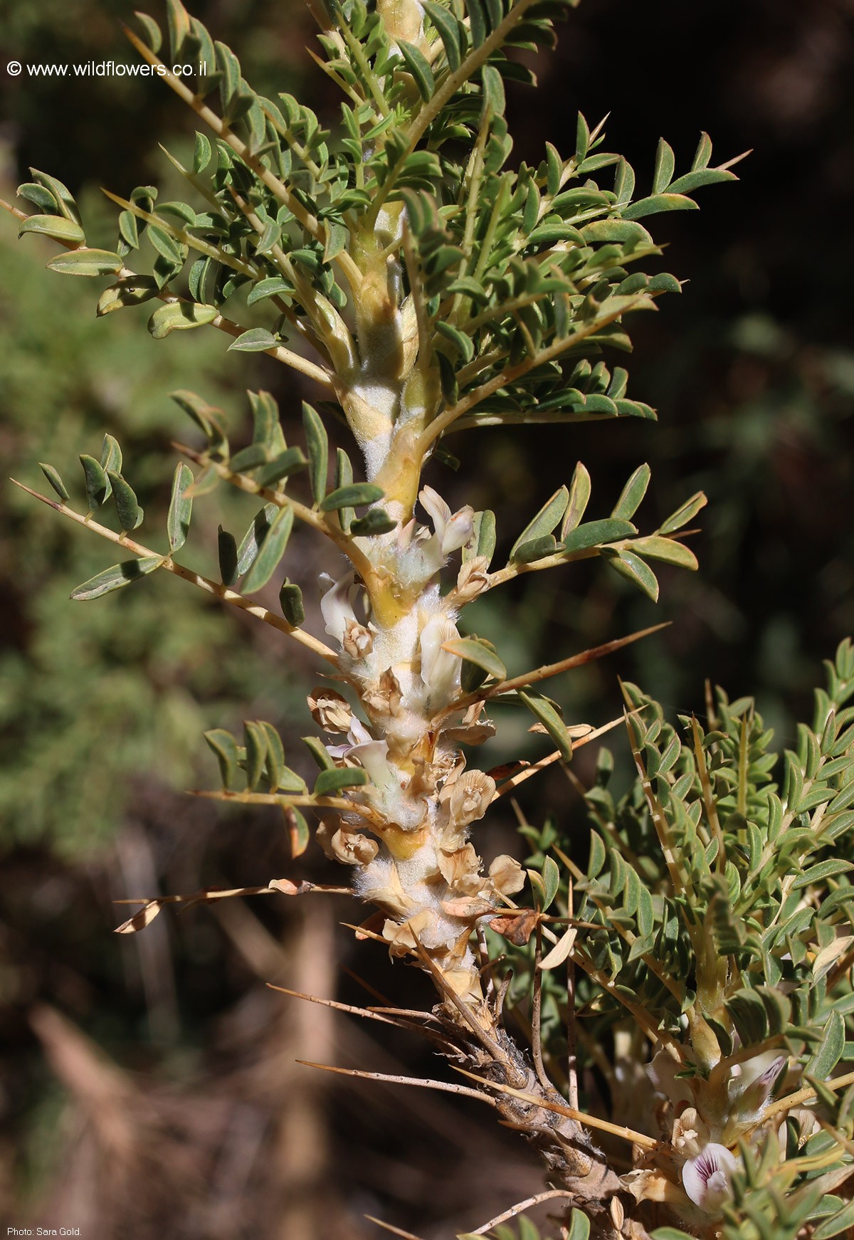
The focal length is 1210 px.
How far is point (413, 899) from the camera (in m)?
0.130
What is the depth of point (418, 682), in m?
0.130
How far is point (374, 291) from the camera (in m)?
0.132
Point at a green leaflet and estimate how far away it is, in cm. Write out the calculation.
Pixel: (316, 450)
Endpoints: (309, 404), (319, 502)
Size in pixels = sqrt((319 - 309)^2 + (502 - 404)^2) = 99 px
Real size ≈ 1.0 cm
Depth = focal length * real size / size in pixels = 1210 * 1.0 / 99 = 12.2 cm
